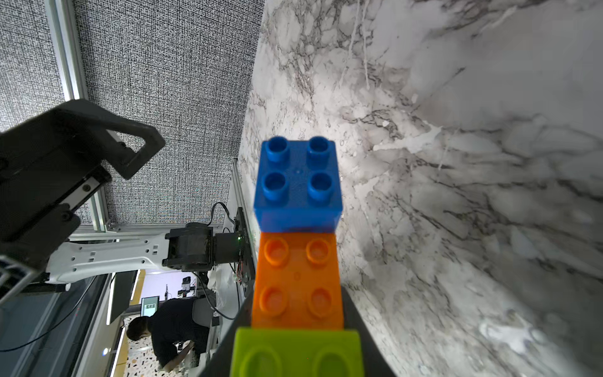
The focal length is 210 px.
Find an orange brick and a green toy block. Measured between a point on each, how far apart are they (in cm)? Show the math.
Orange brick: pixel (298, 289), depth ≈ 7.0 cm
Green toy block: pixel (271, 352), depth ≈ 5.5 cm
Gap in the image plane ≈ 1.1 cm
Depth gap = 7.0 − 5.5 = 1.5 cm
Total distance = √(gap in the image plane² + depth gap²) = √(1.1² + 1.5²) = 1.9 cm
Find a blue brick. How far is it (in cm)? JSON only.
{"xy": [298, 189], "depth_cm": 7.6}
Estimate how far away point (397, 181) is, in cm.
14.1
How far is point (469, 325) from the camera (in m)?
0.100
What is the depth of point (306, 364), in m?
0.054
